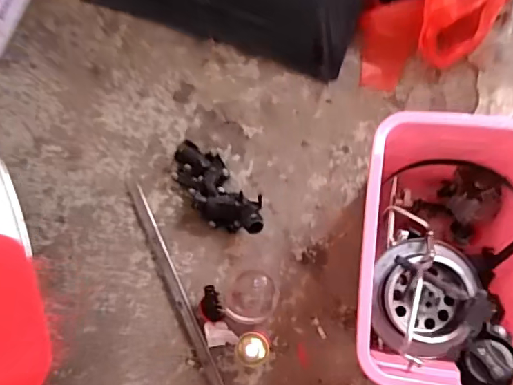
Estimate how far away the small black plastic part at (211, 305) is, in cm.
100.5
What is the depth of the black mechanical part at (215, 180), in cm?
104.4
